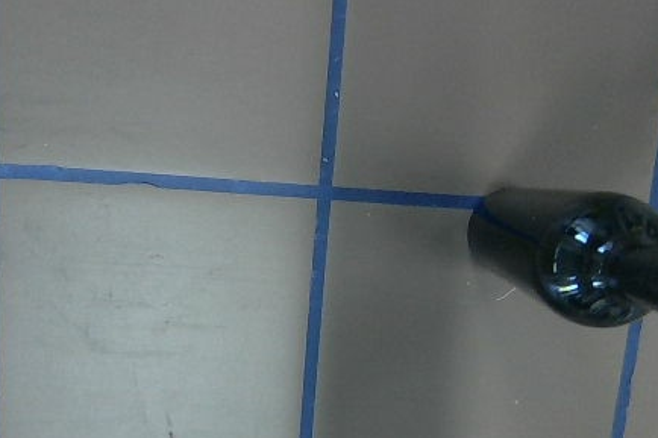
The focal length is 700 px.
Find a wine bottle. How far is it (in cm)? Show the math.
Location: (596, 252)
Edge pixels: (608, 327), (614, 193)
Apparent size = sqrt((614 - 608)^2 + (327 - 193)^2) = 134 px
Physical size ≈ 6.8 cm
Depth = focal length * physical size / apparent size = 700 * 6.8 / 134 = 35.5 cm
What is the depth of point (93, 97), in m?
0.493
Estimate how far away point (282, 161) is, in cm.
50.3
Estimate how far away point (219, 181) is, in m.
0.505
